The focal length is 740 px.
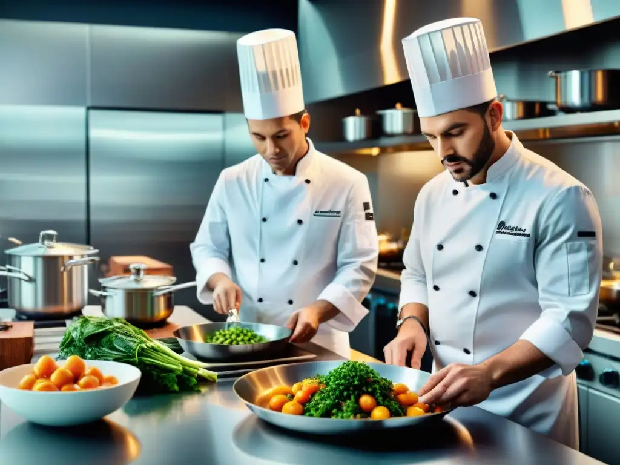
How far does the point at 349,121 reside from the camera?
4.39 meters

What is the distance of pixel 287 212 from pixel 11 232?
284cm

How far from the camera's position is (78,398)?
56.7 inches

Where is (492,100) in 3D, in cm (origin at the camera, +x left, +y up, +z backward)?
(-47, 34, -190)

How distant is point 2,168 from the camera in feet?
16.0

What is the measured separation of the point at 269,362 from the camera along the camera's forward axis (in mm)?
1948

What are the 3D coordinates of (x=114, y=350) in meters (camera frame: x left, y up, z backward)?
(0.46, -0.28, -1.75)

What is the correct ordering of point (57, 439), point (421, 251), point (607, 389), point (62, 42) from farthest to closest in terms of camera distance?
point (62, 42) → point (607, 389) → point (421, 251) → point (57, 439)

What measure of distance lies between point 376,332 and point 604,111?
198cm

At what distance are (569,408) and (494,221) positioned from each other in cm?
53

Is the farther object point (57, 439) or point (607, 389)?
point (607, 389)

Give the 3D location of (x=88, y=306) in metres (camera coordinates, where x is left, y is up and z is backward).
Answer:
(0.96, -0.32, -3.21)

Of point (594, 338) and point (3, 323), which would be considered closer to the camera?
point (3, 323)

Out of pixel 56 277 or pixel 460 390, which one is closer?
pixel 460 390

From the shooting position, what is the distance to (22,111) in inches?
192

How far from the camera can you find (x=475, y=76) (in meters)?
1.89

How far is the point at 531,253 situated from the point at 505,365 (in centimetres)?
34

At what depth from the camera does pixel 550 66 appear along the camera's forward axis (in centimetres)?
353

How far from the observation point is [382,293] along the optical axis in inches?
161

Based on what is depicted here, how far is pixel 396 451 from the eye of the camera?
1.35m

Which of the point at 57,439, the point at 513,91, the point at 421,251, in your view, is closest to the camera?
the point at 57,439

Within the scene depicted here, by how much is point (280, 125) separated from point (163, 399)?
3.89 ft

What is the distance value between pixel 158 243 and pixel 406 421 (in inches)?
161
